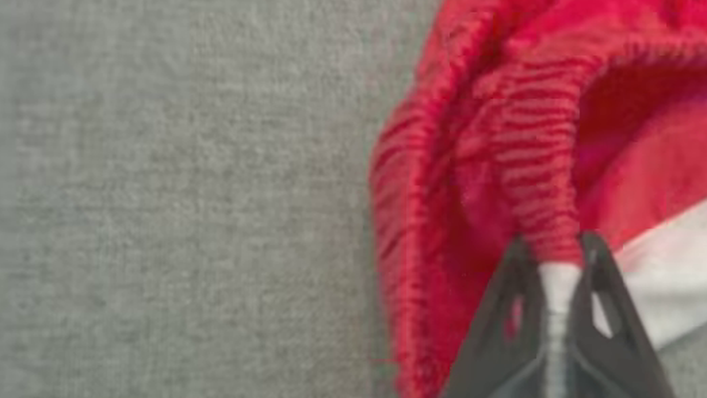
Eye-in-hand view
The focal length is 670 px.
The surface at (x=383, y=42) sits 14 cm from the camera.
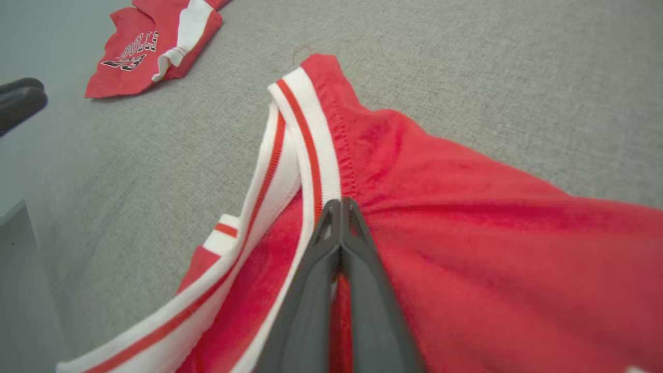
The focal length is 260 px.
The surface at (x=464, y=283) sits 8 cm from the camera.
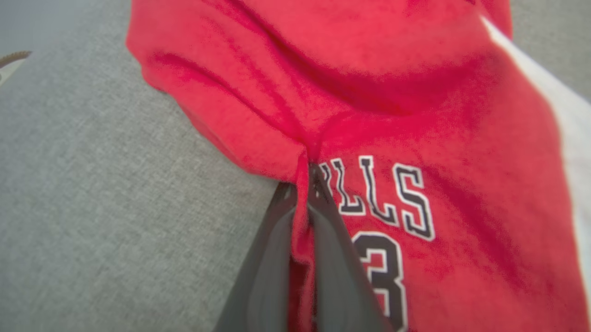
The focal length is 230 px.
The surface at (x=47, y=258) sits 7 cm from the camera.
